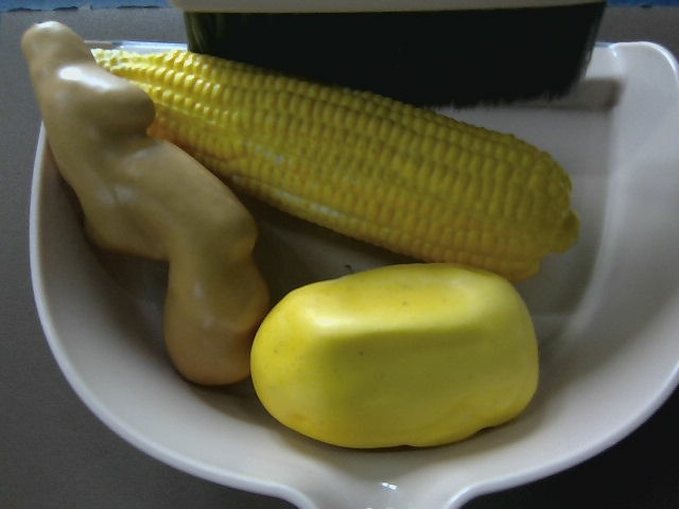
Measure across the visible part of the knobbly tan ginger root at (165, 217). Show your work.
Actual span: about 12.6 cm
Edge pixels: (39, 24), (249, 346)
Span in pixels = sqrt((249 - 39)^2 + (346 - 24)^2) = 384 px
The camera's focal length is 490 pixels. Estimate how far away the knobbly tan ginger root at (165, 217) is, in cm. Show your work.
Distance = focal length * actual span / span in pixels = 490 * 12.6 / 384 = 16.1 cm
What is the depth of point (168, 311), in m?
0.166
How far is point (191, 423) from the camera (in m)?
0.156
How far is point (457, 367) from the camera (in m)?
0.141
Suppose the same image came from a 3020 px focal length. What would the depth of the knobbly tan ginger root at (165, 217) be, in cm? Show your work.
Distance = focal length * actual span / span in pixels = 3020 * 12.6 / 384 = 99.1 cm
